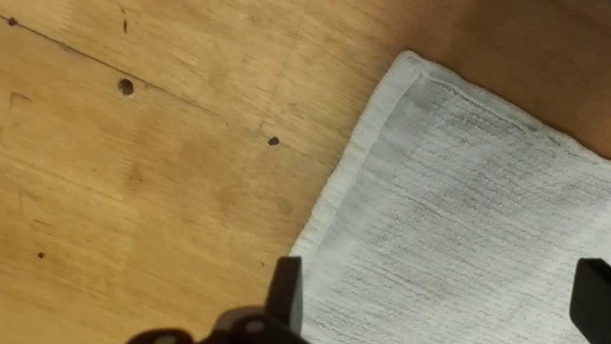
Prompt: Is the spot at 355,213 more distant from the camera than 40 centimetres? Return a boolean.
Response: False

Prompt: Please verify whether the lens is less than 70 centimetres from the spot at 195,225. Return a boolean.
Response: True

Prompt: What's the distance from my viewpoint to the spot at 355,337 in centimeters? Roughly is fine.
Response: About 33 centimetres.

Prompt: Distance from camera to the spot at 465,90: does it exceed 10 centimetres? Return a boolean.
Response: True

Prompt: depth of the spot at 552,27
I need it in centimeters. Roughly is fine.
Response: Maybe 26 centimetres.

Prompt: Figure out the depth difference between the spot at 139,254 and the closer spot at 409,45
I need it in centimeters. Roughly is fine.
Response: Just about 6 centimetres.

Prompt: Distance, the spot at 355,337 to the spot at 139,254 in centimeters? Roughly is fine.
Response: Straight line: 15 centimetres.

